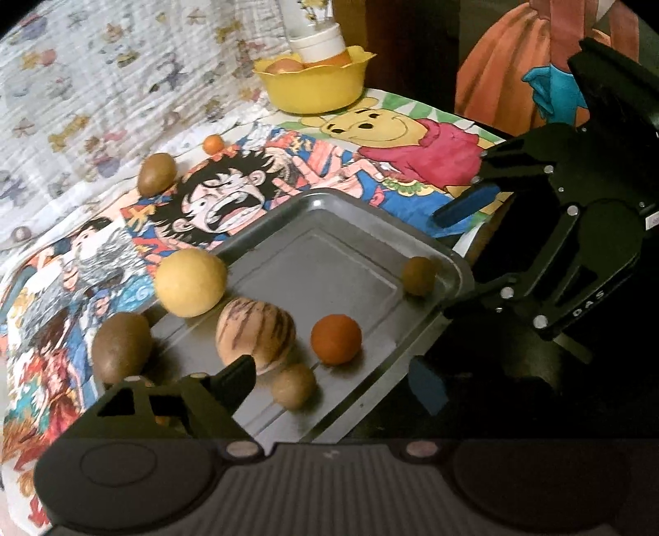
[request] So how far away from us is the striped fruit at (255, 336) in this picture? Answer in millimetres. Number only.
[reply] 180
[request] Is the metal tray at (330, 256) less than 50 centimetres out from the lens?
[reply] Yes.
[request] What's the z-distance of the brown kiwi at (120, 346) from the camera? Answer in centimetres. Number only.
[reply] 18.9
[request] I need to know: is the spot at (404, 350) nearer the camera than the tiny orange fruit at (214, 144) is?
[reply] Yes.
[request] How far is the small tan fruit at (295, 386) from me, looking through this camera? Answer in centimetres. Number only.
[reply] 17.8
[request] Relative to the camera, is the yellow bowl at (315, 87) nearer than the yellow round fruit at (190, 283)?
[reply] No.
